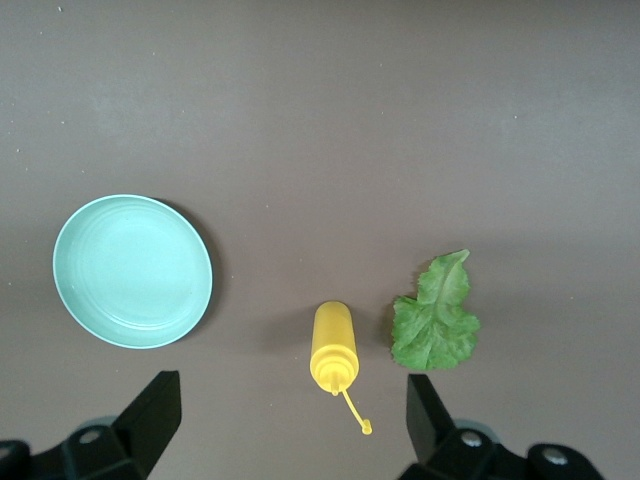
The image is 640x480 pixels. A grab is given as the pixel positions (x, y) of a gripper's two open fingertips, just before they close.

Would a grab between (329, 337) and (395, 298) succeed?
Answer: No

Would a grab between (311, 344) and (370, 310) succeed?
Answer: No

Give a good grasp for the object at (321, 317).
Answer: [[289, 372], [376, 378]]

